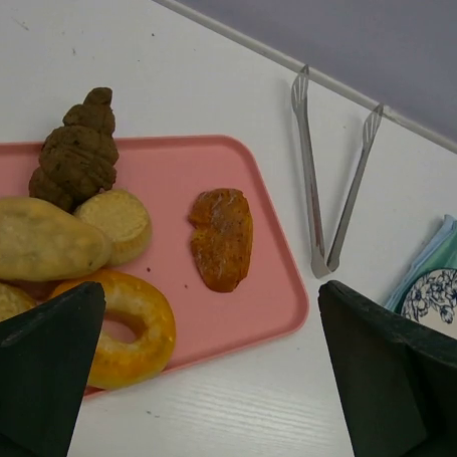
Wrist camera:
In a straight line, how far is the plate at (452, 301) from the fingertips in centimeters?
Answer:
Around 41.6 cm, I'd say.
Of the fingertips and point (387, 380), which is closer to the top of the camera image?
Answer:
The fingertips are closer to the top edge than point (387, 380).
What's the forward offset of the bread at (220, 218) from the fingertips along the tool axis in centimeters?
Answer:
16.8 cm.
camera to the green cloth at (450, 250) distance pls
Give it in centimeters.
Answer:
About 48.5 cm.
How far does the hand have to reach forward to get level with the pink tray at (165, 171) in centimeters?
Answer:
22.3 cm more.
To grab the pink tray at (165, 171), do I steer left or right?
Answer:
Pretty sure it's left.
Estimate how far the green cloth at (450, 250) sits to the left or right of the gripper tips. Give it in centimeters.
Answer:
I'd say 28.5 cm right.
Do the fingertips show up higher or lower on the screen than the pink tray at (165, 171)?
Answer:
The fingertips are lower in the photo.
